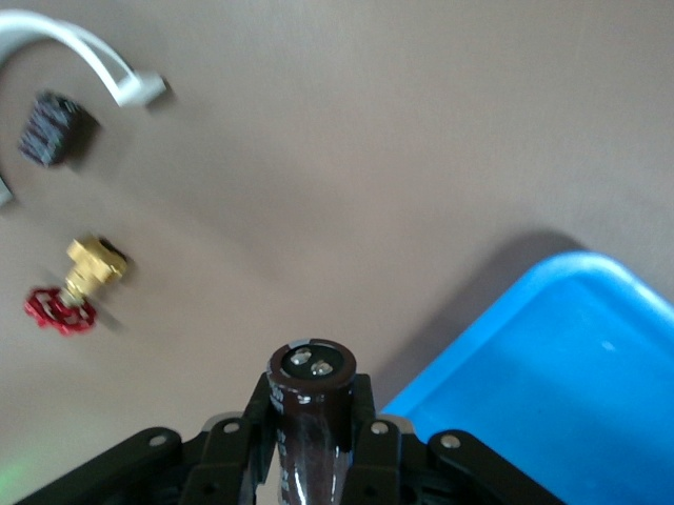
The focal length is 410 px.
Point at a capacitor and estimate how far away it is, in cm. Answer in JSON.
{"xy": [310, 416], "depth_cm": 12.8}
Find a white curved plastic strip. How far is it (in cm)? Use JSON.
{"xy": [91, 58], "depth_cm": 26.2}
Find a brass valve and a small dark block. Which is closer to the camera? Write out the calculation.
Brass valve: pixel (79, 285), depth ≈ 31.4 cm
Small dark block: pixel (48, 127), depth ≈ 28.0 cm
Comparison: 28.0 < 31.4
Closer to the camera: small dark block
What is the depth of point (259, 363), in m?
0.34
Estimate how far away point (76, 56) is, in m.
0.29
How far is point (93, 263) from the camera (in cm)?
30.9
